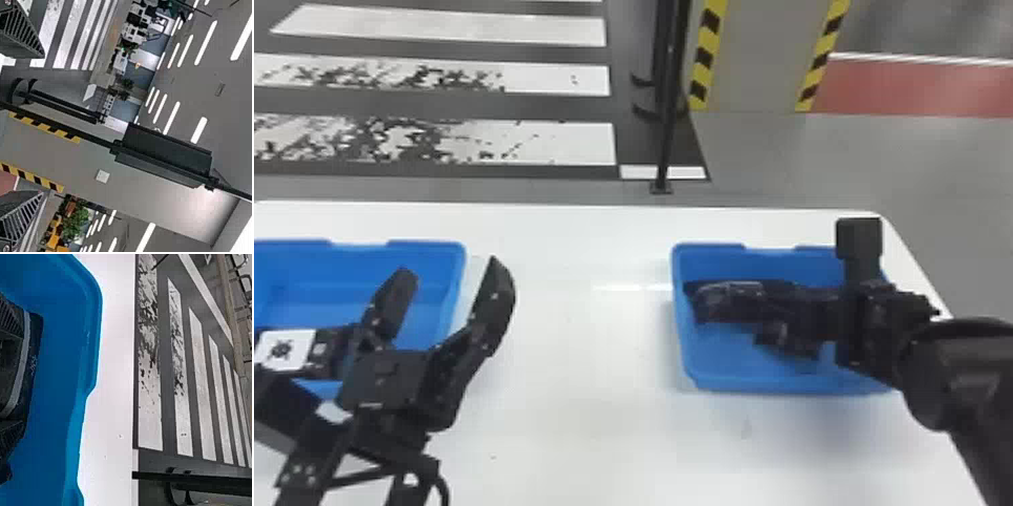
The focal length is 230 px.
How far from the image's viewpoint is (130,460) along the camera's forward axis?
353mm

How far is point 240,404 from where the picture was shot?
5464mm

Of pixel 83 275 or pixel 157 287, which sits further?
pixel 157 287

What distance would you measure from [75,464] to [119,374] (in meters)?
0.214

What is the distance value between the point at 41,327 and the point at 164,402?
6.904ft

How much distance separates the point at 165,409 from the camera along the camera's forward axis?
7.385ft

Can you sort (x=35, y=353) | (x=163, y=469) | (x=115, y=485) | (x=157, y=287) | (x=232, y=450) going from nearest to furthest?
(x=35, y=353), (x=115, y=485), (x=163, y=469), (x=157, y=287), (x=232, y=450)

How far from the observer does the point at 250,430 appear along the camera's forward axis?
573.7cm

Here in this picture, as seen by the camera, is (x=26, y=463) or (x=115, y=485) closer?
(x=26, y=463)

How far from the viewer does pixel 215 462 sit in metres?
3.209

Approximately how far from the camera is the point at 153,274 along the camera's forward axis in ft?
8.927

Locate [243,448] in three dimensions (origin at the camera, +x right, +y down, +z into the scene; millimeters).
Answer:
(2248, 1339, 4723)

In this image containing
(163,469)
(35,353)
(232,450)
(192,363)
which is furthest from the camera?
(232,450)

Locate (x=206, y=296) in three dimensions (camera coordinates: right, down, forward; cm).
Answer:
(162.0, -171.3, 487.5)

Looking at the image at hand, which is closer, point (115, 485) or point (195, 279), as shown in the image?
point (115, 485)

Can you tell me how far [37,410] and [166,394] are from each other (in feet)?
7.196

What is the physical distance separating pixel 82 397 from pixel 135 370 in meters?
1.750

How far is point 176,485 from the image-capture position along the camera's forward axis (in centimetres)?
208.1

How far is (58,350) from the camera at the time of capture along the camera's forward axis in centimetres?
21.6

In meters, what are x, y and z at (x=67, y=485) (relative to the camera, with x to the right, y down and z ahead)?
(-0.044, 0.079, 0.167)

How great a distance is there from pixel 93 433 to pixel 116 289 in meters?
0.271

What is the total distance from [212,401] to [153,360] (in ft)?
5.924

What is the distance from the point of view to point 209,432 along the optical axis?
3206mm
